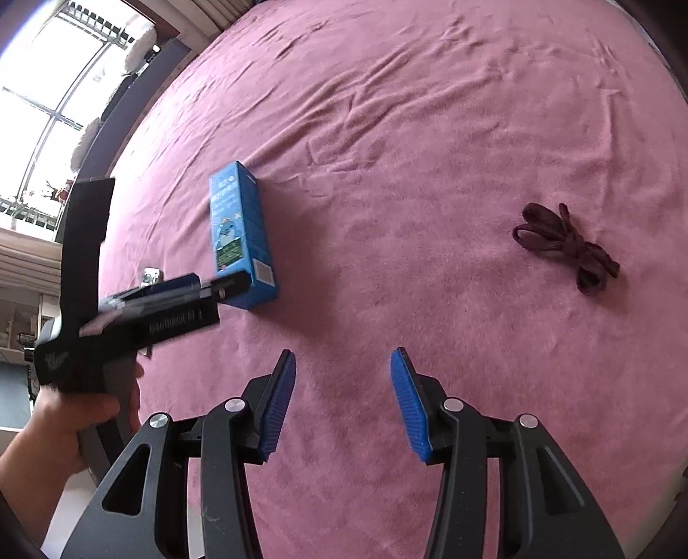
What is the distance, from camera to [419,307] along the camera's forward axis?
210 mm

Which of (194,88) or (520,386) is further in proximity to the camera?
(194,88)

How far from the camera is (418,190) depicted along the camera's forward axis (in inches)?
9.07

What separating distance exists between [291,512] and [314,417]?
0.133 metres

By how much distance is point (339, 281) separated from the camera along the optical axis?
24.2 centimetres

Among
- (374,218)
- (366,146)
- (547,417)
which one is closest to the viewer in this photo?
(547,417)

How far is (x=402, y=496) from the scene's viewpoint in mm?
177

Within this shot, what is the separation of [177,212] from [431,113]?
1.379 feet

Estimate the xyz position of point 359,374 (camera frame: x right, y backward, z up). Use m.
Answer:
(0.015, -0.218, -0.073)

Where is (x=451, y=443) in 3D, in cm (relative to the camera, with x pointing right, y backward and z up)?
(3.3, -6.4, -4.6)

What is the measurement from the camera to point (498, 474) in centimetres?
15.1

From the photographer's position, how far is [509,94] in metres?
0.199

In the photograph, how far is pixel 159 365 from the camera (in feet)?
1.112

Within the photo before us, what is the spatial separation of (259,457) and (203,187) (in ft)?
1.383

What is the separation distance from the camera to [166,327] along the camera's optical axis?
0.119 meters

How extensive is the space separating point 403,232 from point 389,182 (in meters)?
0.057

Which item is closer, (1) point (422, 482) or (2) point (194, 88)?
(1) point (422, 482)

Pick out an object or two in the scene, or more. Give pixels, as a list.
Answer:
- dark maroon knotted cord [567,250]
